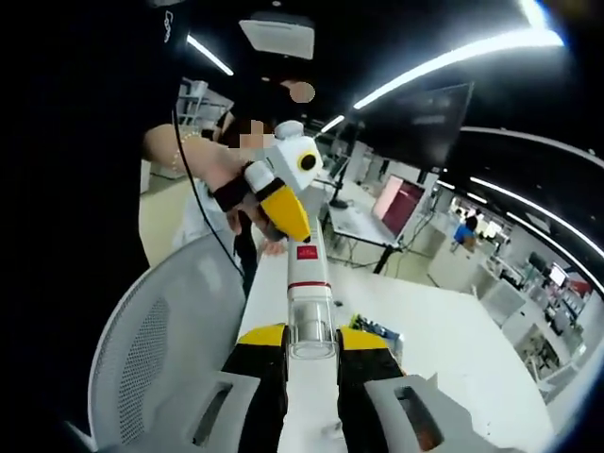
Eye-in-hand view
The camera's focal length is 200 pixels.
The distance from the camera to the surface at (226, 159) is 0.2 m.
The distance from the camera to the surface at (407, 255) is 3.4 m.
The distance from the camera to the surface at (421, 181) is 0.7 m.
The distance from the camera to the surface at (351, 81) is 2.8 m.
